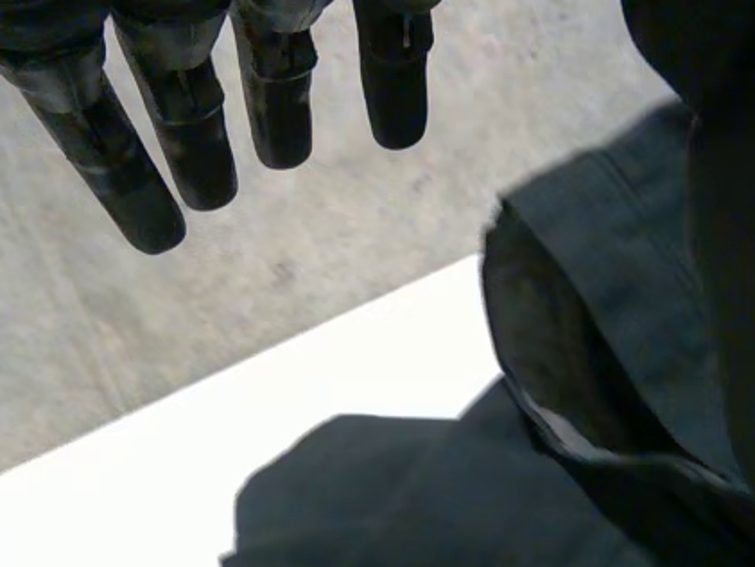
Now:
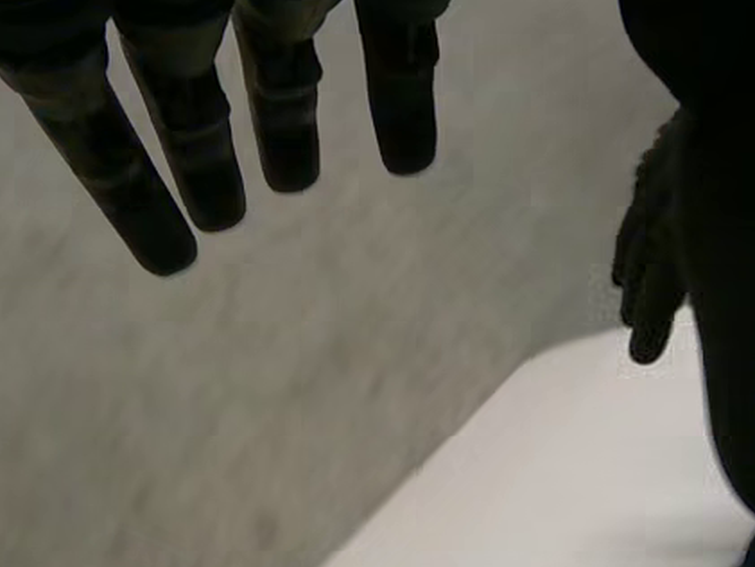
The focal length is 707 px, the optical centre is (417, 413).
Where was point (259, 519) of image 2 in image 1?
[280, 278]
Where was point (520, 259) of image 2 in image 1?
[586, 129]
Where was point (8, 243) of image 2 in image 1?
out of view
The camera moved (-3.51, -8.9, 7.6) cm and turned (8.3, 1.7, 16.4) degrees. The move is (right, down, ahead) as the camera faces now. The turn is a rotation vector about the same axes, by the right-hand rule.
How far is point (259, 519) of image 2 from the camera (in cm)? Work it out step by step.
Match in image 1: (280, 278)
Lens distortion: small
Without the rotation = (280, 278) rotated by (-8.3, -1.7, -16.4) degrees = (242, 427)
Disparity in y = 427 - 519 = -92 px
Pixels from centre = 427 - 413 = 14 px
Depth = (focal length * move down - pixels from centre * move ahead) / disparity = (707 * (-8.9) - 14 * 7.6) / (-92) = (-6292.3 - 106.4) / (-92) = -6398.7 / (-92) = 69.6 cm
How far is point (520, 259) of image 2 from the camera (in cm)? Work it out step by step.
Match in image 1: (586, 129)
Lens distortion: small
Without the rotation = (586, 129) rotated by (-8.3, -1.7, -16.4) degrees = (488, 211)
Disparity in y = 211 - 259 = -48 px
Pixels from centre = 211 - 413 = -202 px
Depth = (focal length * move down - pixels from centre * move ahead) / disparity = (707 * (-8.9) - (-202) * 7.6) / (-48) = (-6292.3 - (-1535.2)) / (-48) = -4757.1 / (-48) = 99.1 cm
